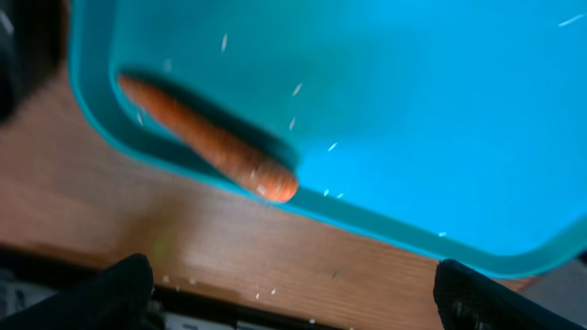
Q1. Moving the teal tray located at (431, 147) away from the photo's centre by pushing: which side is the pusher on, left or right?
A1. left

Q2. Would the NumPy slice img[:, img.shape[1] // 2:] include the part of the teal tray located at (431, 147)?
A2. yes

